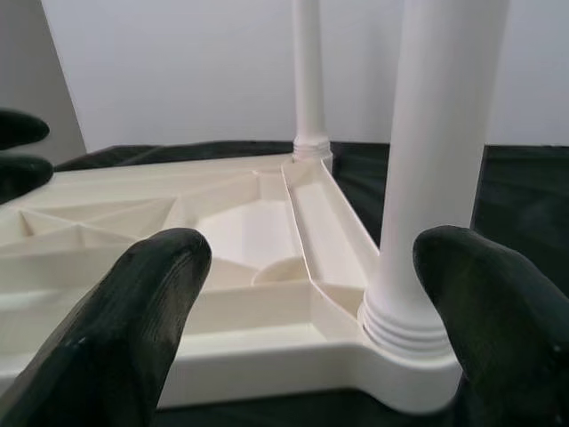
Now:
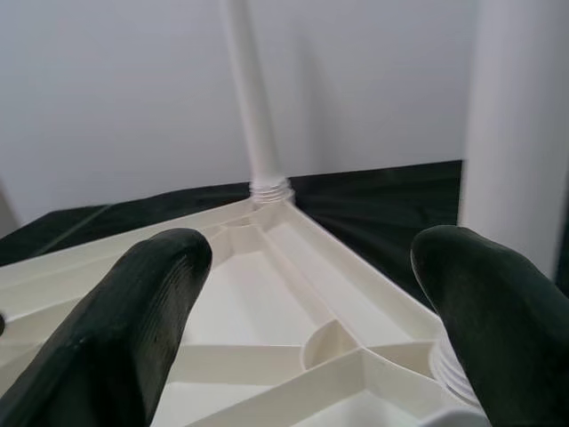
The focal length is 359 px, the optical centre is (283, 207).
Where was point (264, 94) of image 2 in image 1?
[318, 56]
